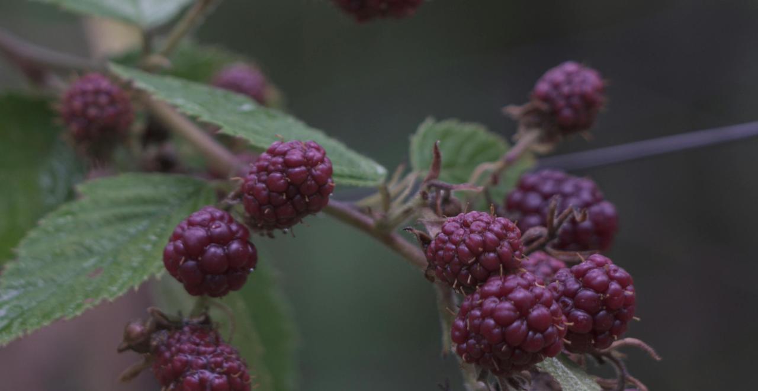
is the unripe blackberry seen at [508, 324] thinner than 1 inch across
yep

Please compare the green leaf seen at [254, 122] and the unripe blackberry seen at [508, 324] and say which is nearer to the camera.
The unripe blackberry is nearer the lens.

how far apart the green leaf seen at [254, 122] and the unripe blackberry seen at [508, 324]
Roughly 2.2 inches.

